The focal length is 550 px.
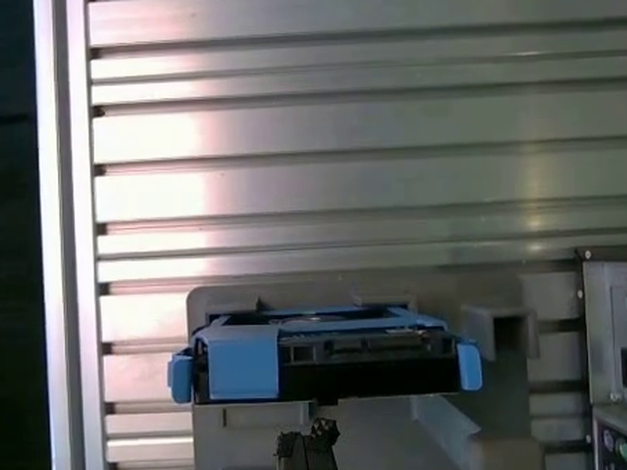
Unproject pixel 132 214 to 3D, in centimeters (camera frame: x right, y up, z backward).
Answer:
(-12.1, 1.3, -35.7)

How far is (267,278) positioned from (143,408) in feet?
0.39

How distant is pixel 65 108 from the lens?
0.36 metres

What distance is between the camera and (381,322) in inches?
9.76

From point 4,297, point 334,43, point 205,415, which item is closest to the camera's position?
point 205,415

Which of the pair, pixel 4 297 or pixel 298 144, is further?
pixel 4 297

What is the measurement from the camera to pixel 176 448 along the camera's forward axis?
0.35 metres

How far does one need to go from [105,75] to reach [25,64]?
1.00 meters

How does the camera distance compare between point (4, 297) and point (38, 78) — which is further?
point (4, 297)

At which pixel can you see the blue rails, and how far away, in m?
[237, 364], 0.201 m

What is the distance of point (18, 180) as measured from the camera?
1153mm

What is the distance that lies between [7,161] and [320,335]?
1.17m

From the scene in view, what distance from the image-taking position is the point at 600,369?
360 mm

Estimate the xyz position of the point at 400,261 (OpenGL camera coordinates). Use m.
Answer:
(0.057, -0.018, -0.366)

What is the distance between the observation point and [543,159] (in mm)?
374

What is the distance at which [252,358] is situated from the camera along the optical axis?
201mm

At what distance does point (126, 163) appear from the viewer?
1.177 feet

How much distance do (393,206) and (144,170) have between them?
16.7 centimetres
